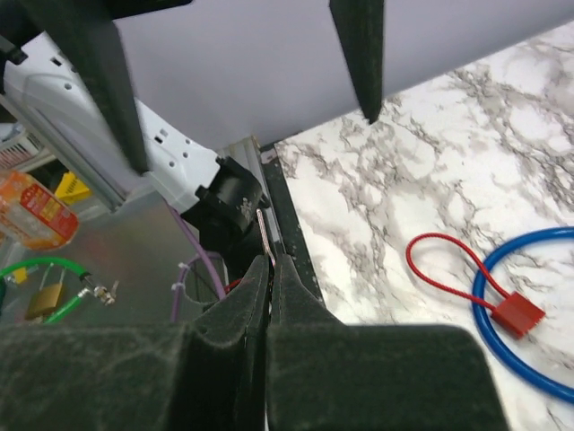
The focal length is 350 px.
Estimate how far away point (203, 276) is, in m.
0.496
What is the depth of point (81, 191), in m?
1.482
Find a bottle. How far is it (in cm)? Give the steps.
Location: (34, 219)
Edges: (10, 236), (48, 190)
Apparent size = √((48 − 10)² + (236 − 190)²) = 60 px
Physical size ≈ 10.3 cm
Distance = focal length × physical size / apparent size = 350 × 10.3 / 60 = 60.1 cm
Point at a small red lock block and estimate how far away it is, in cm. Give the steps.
Location: (517, 314)
Edges: (506, 329), (528, 300)
Apparent size = √((528 − 506)² + (329 − 300)²) = 36 px
Physical size ≈ 3.4 cm
Distance = focal length × physical size / apparent size = 350 × 3.4 / 36 = 33.1 cm
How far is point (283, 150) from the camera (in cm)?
63.2
